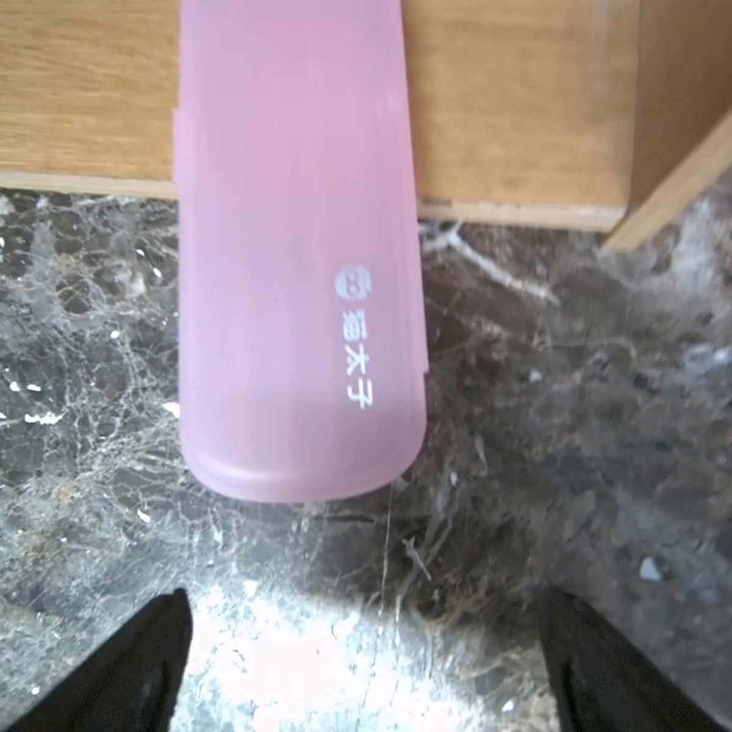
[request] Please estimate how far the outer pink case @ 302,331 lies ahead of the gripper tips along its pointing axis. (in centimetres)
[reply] Around 5.1 centimetres
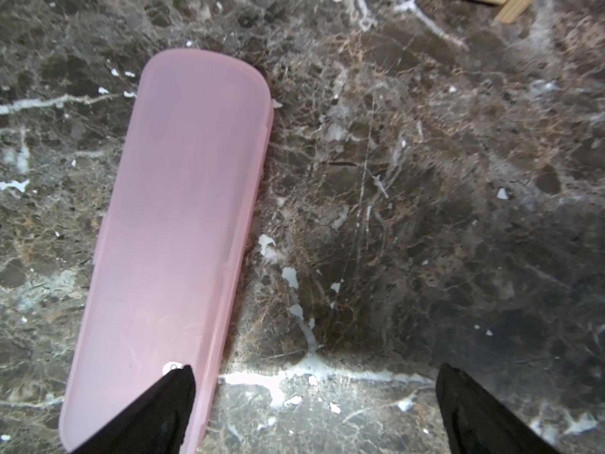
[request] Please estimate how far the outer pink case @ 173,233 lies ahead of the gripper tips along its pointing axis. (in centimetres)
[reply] Around 7.5 centimetres
